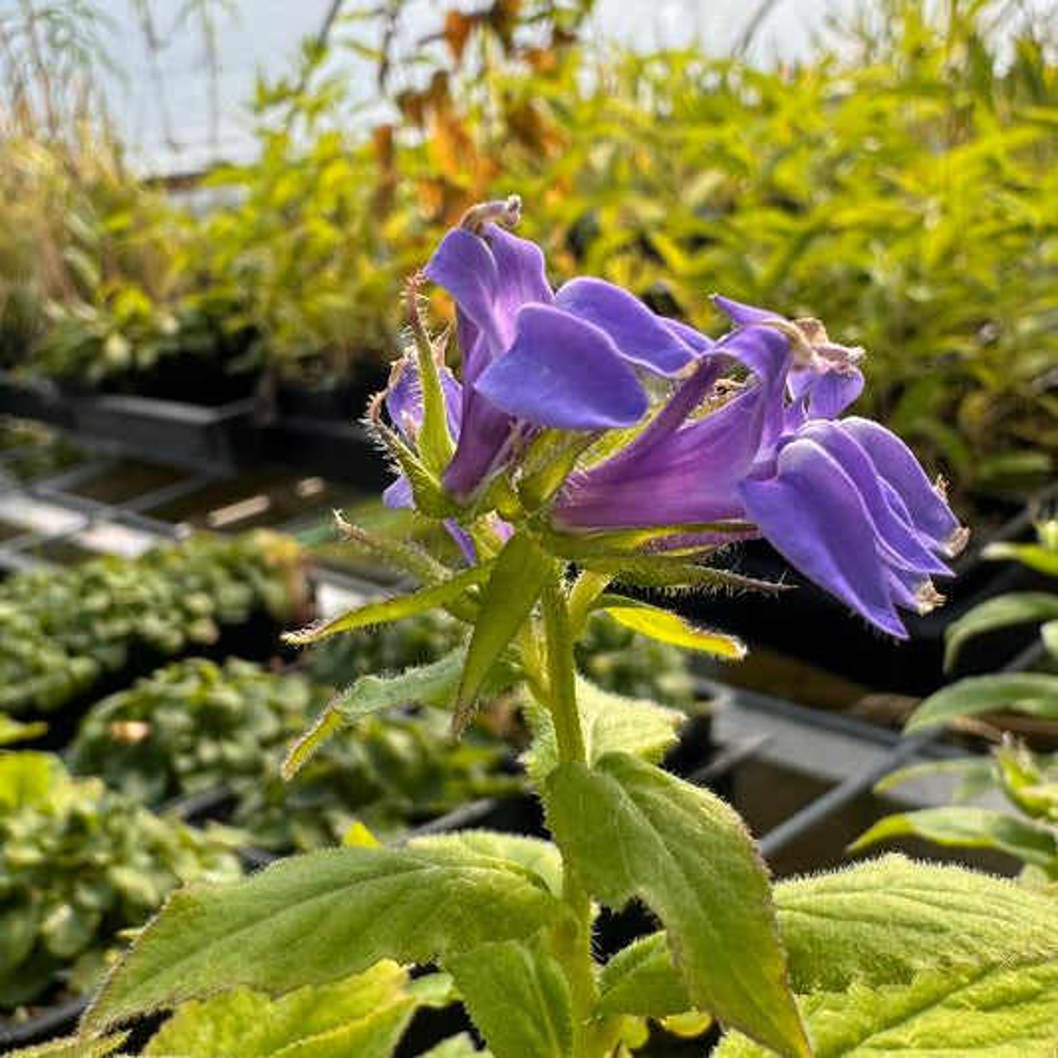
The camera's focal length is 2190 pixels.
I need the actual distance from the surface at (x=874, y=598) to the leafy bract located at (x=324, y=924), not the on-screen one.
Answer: I'd say 54 millimeters.
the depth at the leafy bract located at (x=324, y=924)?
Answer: The leafy bract located at (x=324, y=924) sits about 182 millimeters away.
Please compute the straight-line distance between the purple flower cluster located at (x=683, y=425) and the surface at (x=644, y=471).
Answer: roughly 5 millimeters
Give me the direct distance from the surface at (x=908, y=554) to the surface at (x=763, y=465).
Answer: Approximately 14 millimeters.
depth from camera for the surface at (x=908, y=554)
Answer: Depth: 175 millimeters.
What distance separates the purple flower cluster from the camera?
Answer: Estimated at 182 millimeters.
